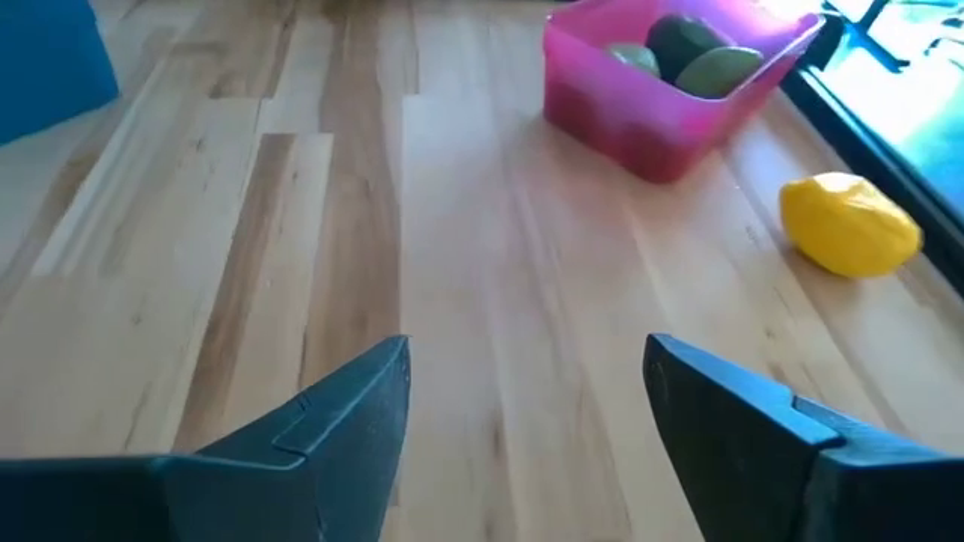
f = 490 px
[request] So how long's the yellow lemon? A rough figure will do.
[reply] 3 inches
[request] From the camera, how far is the yellow lemon? A rough figure will do.
[reply] 10 inches
